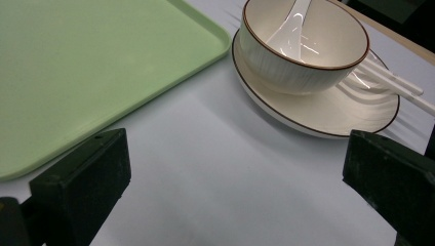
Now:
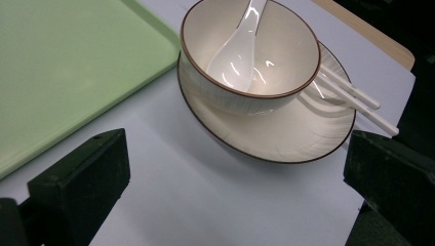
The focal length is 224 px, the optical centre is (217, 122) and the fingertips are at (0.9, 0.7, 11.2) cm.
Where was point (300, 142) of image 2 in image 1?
[344, 123]
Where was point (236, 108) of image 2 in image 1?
[295, 81]
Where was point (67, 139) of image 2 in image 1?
[134, 113]
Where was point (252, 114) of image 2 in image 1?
[305, 93]
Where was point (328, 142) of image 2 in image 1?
[372, 124]
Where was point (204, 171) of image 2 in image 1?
[258, 146]
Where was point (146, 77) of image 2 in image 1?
[200, 64]
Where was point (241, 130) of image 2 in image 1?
[291, 109]
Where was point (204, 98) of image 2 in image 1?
[260, 80]
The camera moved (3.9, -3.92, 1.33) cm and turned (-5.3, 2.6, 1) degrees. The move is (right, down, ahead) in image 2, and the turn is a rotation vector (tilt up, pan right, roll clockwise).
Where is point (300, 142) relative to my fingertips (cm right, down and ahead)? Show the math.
In image 1: (344, 123)
Lens distortion: small
With the camera's turn undone = (344, 123) rotated by (5.3, -2.6, -1) degrees = (331, 100)
Parallax in y = 100 - 142 = -42 px
Pixels from centre = 100 - 122 = -22 px
Depth = (focal length × move down - pixels from centre × move ahead) / parallax = (224 × (-3.92) - (-22) × 1.33) / (-42) = (-878.08 - (-29.26)) / (-42) = -848.82 / (-42) = 20.2 cm
Right of the camera = (x - centre x) × depth / focal length = (300 - 217) × 20.2 / 224 = 7.5 cm
Down from the camera = (y - centre y) × depth / focal length = (142 - 122) × 20.2 / 224 = 1.8 cm
Offset = (right, down, depth) - fingertips = (7.5, 1.8, 20.2) - (0.9, 0.7, 11.2) = (6.6, 1.1, 9.0) cm
Between the fingers? no
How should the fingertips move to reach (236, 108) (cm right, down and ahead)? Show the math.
In image 1: (295, 81)
Lens distortion: small
With the camera's turn undone = (295, 81) rotated by (5.3, -2.6, -1) degrees = (284, 59)
Parallax in y = 59 - 108 = -49 px
Pixels from centre = 59 - 122 = -63 px
Depth = (focal length × move down - pixels from centre × move ahead) / parallax = (224 × (-3.92) - (-63) × 1.33) / (-49) = (-878.08 - (-83.79)) / (-49) = -794.29 / (-49) = 16.2 cm
Right of the camera = (x - centre x) × depth / focal length = (236 - 217) × 16.2 / 224 = 1.4 cm
Down from the camera = (y - centre y) × depth / focal length = (108 - 122) × 16.2 / 224 = -1.0 cm
Offset = (right, down, depth) - fingertips = (1.4, -1.0, 16.2) - (0.9, 0.7, 11.2) = (0.5, -1.7, 5.0) cm
Between the fingers? no
